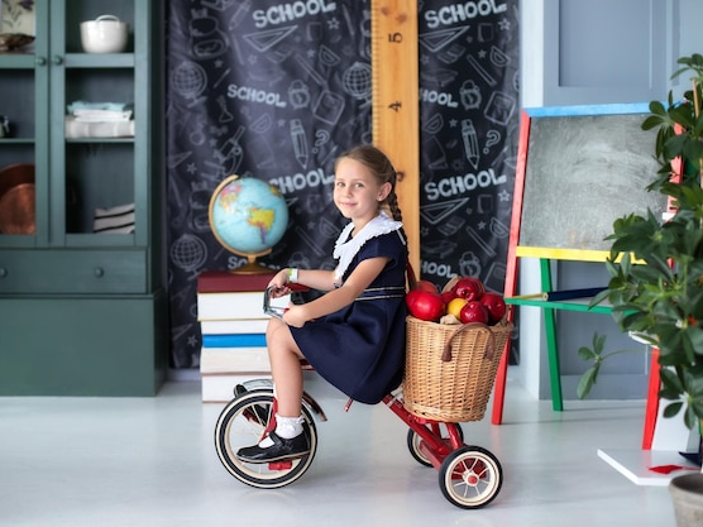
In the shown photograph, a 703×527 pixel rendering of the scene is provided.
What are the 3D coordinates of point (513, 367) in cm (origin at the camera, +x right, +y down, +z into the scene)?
(86, 55, 566)

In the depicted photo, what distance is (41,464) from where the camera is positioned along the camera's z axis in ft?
12.9

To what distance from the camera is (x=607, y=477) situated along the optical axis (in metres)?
3.75

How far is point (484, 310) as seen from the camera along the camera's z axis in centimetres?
336

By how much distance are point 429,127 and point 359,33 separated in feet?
1.96

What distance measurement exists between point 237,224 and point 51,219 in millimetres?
900

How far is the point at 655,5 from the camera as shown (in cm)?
504

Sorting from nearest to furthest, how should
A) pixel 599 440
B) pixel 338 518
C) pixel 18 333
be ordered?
pixel 338 518 → pixel 599 440 → pixel 18 333

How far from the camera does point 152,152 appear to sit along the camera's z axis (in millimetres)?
5212

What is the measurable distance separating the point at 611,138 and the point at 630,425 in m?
1.22

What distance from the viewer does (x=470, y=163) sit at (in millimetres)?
5552

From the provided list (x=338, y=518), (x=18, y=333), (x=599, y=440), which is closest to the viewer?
(x=338, y=518)

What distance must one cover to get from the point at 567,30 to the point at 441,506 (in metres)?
2.57

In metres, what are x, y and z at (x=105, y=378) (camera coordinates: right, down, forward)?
(-1.18, 0.55, 5.13)

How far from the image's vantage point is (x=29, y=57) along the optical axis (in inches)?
201

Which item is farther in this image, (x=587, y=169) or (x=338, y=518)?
(x=587, y=169)

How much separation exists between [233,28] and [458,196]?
1439 mm

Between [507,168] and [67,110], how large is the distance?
2.23m

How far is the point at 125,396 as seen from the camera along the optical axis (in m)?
5.15

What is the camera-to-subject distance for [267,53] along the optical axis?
17.9 ft

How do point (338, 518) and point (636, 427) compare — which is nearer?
point (338, 518)

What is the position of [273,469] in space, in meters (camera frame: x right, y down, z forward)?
(-0.26, 0.69, 3.56)

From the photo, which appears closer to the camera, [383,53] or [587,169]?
[587,169]
